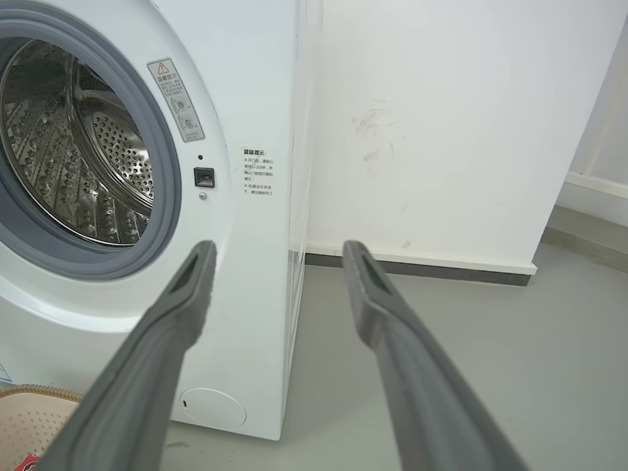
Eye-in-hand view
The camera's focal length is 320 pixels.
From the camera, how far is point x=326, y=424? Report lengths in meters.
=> 0.613
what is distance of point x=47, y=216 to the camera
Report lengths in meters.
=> 0.489
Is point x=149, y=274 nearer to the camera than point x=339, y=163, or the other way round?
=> point x=149, y=274
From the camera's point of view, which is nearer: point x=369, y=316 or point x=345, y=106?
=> point x=369, y=316
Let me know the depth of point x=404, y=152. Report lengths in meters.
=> 0.909
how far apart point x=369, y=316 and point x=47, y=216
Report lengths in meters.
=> 0.615
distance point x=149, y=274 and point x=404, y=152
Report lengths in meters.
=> 0.733
